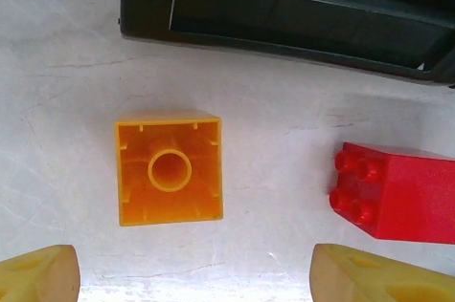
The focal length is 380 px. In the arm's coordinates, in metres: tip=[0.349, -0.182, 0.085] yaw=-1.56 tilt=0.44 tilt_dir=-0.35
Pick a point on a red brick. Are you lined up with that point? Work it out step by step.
Red brick: pixel (407, 192)
Where the gripper would land: (182, 236)
Offset right in the image ~ 0.084 m
Offset up in the image ~ 0.008 m
Image right, in the arm's axes = (cos(yaw), sin(yaw)) = (cos(-1.56), sin(-1.56)) = (0.011, -1.000)
Image up, in the arm's axes = (-sin(yaw), cos(yaw)) = (1.000, 0.011)
Move = offset right * image right + offset up * image up = 0.084 * (0.011, -1.000) + 0.008 * (1.000, 0.011) = (0.009, -0.084) m
Target = tip + move = (0.349, -0.182) + (0.009, -0.084) = (0.358, -0.266) m
Length of the move = sqrt(0.009**2 + (-0.084)**2) = 0.084 m
Lined up (within 0.02 m)? 0.084 >= 0.02, so no
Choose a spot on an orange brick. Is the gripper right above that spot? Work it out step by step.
Orange brick: pixel (170, 168)
Where the gripper would land: (182, 236)
Offset right in the image ~ -0.003 m
Offset up in the image ~ 0.019 m
Image right, in the arm's axes = (cos(yaw), sin(yaw)) = (cos(-1.56), sin(-1.56)) = (0.011, -1.000)
Image up, in the arm's axes = (-sin(yaw), cos(yaw)) = (1.000, 0.011)
Move = offset right * image right + offset up * image up = -0.003 * (0.011, -1.000) + 0.019 * (1.000, 0.011) = (0.019, 0.003) m
Target = tip + move = (0.349, -0.182) + (0.019, 0.003) = (0.368, -0.179) m
Length of the move = sqrt(0.019**2 + 0.003**2) = 0.019 m
Lined up (within 0.02 m)? 0.019 < 0.02, so yes
